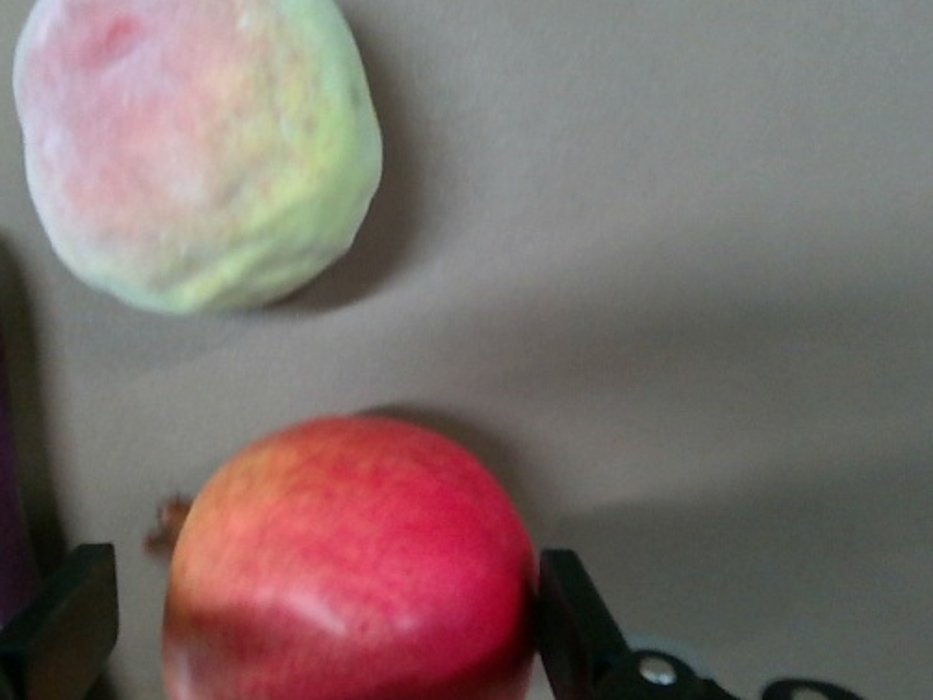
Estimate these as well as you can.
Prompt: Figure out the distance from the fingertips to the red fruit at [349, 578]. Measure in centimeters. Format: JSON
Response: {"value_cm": 4.2}

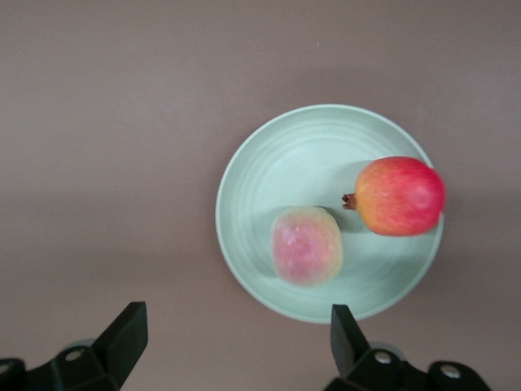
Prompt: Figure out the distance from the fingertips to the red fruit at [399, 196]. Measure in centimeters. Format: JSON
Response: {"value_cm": 17.7}

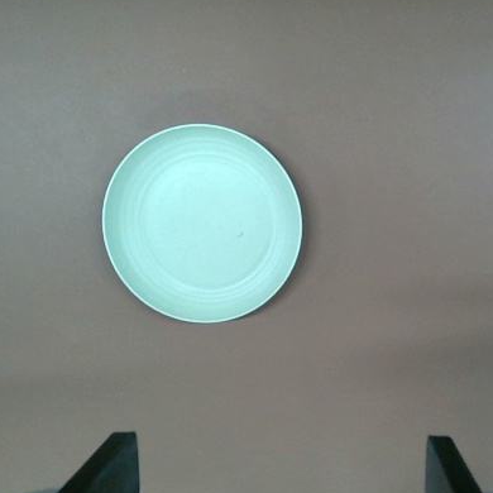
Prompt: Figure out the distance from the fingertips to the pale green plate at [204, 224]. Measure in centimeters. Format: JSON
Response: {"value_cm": 44.7}

